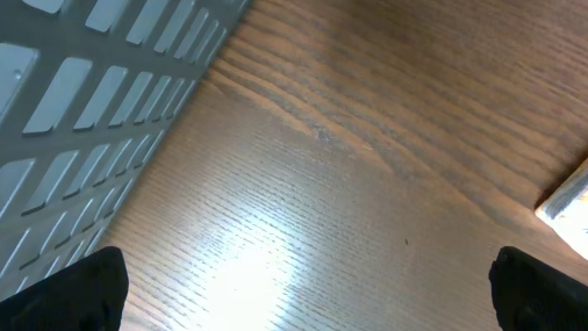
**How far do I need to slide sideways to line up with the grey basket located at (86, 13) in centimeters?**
That's 7 cm left.

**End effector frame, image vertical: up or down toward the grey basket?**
In the picture, up.

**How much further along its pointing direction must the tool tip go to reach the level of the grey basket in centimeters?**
About 5 cm, forward only.

